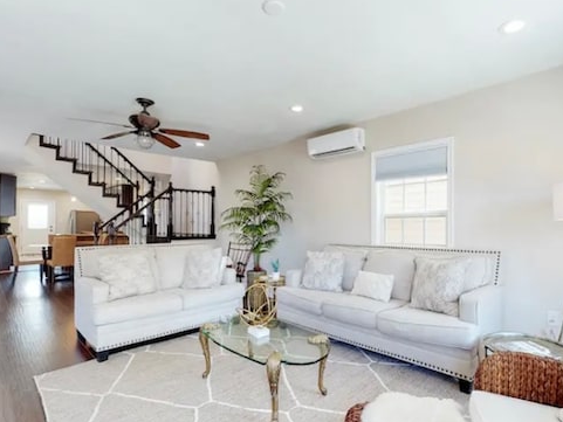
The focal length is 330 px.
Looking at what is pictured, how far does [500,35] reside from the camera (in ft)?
7.36

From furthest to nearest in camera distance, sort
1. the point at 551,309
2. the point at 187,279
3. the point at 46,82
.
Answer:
the point at 187,279 > the point at 46,82 > the point at 551,309

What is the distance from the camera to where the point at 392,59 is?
265cm

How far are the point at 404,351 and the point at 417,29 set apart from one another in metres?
2.53

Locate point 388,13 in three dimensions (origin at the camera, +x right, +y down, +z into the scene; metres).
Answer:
(0.69, -1.26, 2.07)

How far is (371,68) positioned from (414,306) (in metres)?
2.17

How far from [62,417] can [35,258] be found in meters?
11.7

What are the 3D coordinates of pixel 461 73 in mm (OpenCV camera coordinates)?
(1623, -1239, 2832)

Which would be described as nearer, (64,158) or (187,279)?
(187,279)

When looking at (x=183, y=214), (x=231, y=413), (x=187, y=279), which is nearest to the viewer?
(x=231, y=413)

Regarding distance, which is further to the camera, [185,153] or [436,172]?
[185,153]

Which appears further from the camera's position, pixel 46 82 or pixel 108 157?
pixel 108 157

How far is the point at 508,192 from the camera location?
2962 millimetres

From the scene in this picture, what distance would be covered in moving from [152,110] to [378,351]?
363 cm

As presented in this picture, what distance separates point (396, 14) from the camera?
6.81 feet

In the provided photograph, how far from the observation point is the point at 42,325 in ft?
14.4

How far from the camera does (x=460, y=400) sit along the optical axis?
2.27 meters

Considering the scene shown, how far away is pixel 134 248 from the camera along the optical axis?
163 inches

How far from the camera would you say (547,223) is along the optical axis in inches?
107

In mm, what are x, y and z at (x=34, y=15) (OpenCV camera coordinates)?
(-1567, -1252, 2322)

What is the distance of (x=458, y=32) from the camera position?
222 centimetres

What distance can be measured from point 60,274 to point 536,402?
983 centimetres

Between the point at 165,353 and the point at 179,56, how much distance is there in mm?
2723
